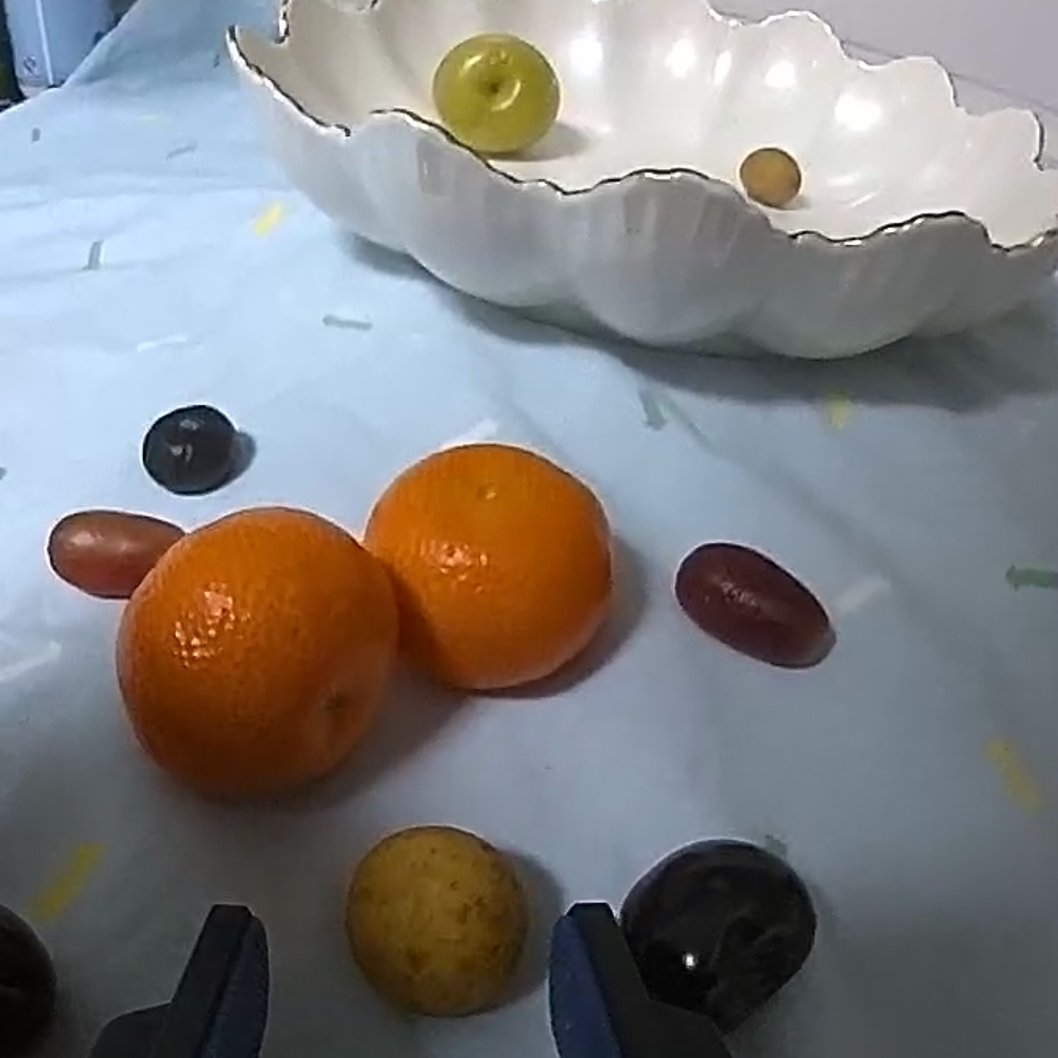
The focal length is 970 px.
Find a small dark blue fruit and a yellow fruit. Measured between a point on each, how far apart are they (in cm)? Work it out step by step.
Small dark blue fruit: at (193, 449), depth ≈ 20.7 cm
Yellow fruit: at (437, 922), depth ≈ 12.4 cm
Offset in the image plane ≈ 9.6 cm
Depth offset = 20.7 - 12.4 = 8.3 cm
Straight-line distance = √(offset in the image plane² + depth offset²) = √(9.6² + 8.3²) = 12.7 cm
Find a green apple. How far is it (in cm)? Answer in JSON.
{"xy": [495, 91], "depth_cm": 30.5}
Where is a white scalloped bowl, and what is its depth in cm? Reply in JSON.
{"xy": [708, 280], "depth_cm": 19.5}
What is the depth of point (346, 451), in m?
0.218
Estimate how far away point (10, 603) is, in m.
0.187
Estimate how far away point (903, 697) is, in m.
0.168
